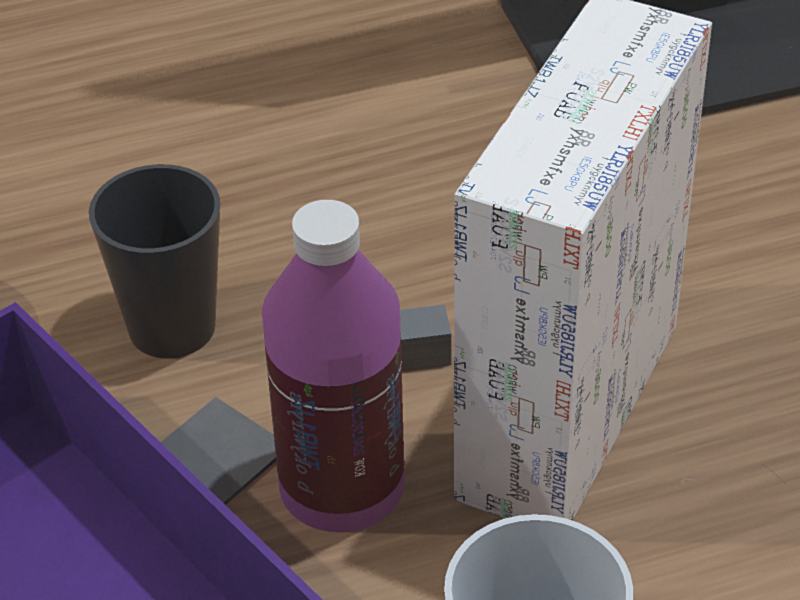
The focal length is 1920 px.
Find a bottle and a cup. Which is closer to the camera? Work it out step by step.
Bottle: pixel (335, 376), depth ~ 89.2 cm
Cup: pixel (163, 278), depth ~ 100.7 cm
Compare the depths: 89.2 < 100.7
Closer to the camera: bottle
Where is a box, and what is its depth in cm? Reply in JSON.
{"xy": [573, 257], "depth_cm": 83.0}
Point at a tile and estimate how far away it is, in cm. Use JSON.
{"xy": [222, 448], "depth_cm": 101.0}
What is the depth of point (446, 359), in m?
1.05
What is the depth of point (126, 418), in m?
0.93
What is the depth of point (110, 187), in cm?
102.9
